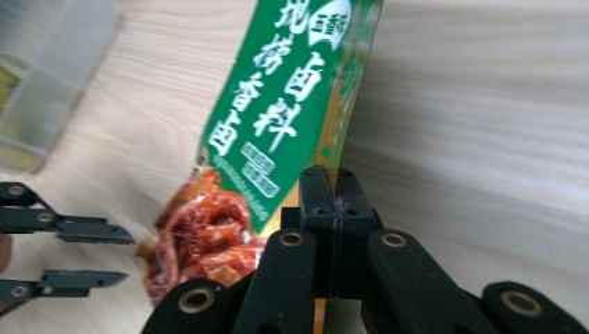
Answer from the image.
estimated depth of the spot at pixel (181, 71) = 10.6 inches.
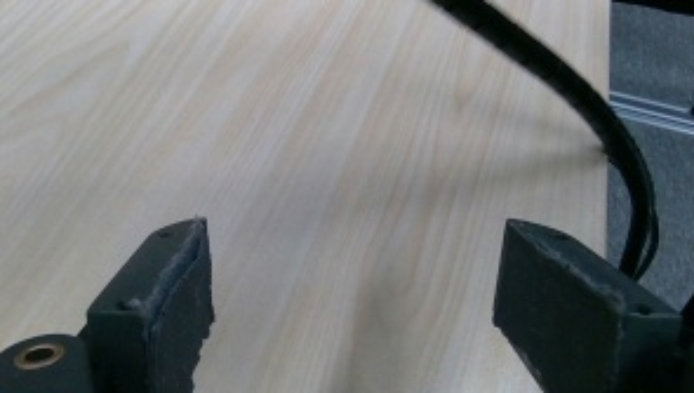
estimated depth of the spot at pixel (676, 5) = 48.4 inches.
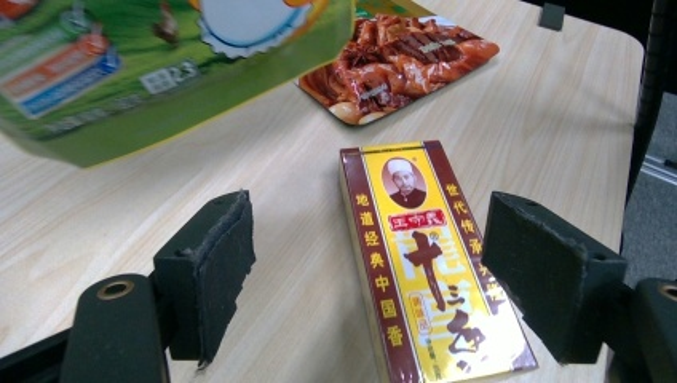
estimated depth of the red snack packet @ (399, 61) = 10.2 inches.
